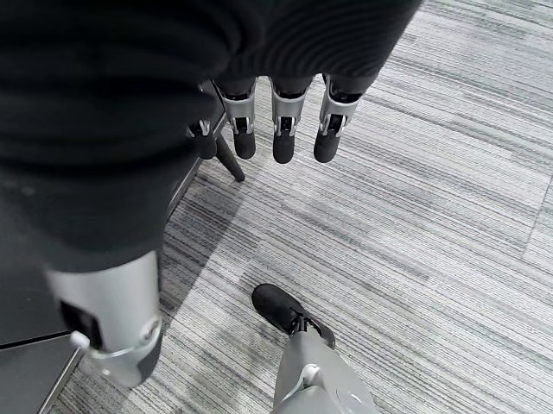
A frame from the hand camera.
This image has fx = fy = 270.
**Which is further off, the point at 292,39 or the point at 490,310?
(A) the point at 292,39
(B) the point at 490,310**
B

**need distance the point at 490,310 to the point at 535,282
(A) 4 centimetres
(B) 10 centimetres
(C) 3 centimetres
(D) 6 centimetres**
B

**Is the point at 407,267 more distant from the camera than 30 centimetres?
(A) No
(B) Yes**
B

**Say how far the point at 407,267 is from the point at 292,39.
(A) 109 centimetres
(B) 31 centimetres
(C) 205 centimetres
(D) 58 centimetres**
D

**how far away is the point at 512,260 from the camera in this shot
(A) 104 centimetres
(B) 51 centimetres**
B

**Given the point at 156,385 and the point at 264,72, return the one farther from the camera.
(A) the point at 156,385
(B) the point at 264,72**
A

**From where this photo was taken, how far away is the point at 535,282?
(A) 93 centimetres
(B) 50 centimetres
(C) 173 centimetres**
B

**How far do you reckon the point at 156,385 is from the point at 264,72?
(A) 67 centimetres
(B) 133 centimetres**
A

